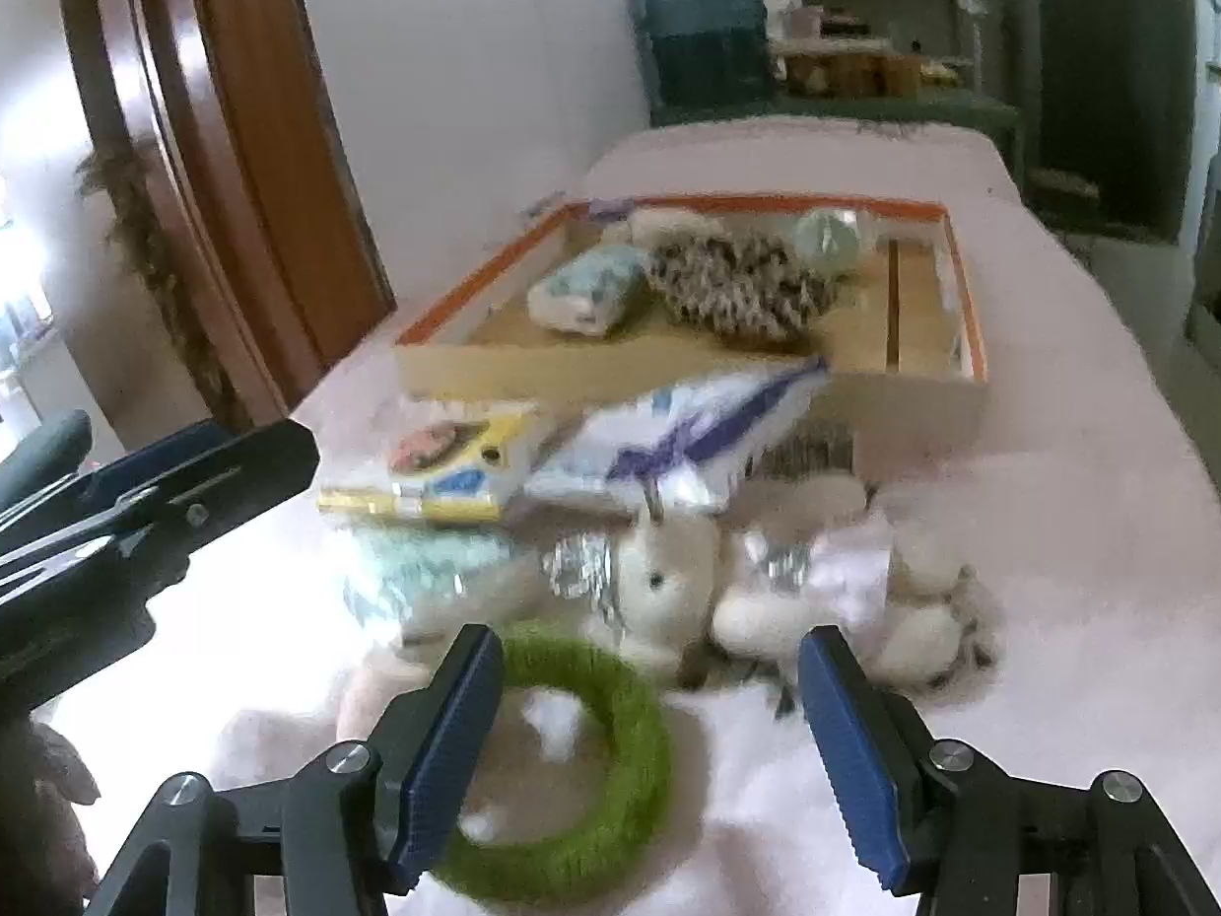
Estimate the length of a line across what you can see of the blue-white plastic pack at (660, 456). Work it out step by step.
Physical span ~ 9.8 cm
Opposite edges: (525, 490), (795, 424)
Apparent span = sqrt((795 - 525)**2 + (490 - 424)**2) = 278 px
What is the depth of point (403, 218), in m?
0.45
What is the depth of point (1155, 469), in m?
0.20
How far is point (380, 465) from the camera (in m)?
0.23
